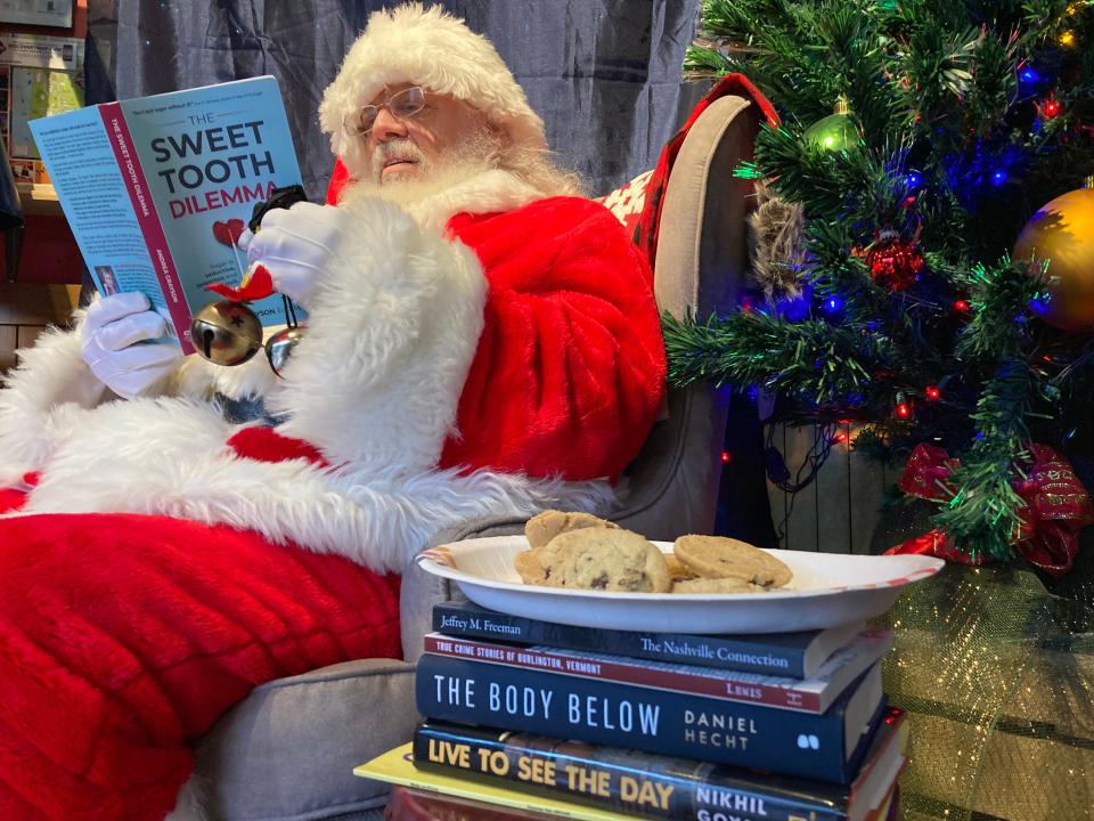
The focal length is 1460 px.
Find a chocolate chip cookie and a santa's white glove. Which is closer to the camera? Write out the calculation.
Chocolate chip cookie: at (604, 561), depth ≈ 88.3 cm
Santa's white glove: at (299, 246), depth ≈ 118.0 cm
Comparison: 88.3 < 118.0
Closer to the camera: chocolate chip cookie
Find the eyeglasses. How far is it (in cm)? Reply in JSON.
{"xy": [392, 104], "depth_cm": 157.3}
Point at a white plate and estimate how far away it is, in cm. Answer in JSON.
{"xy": [684, 614], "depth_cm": 84.1}
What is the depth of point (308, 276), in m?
1.182
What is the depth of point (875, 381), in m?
1.200
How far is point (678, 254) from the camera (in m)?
1.307
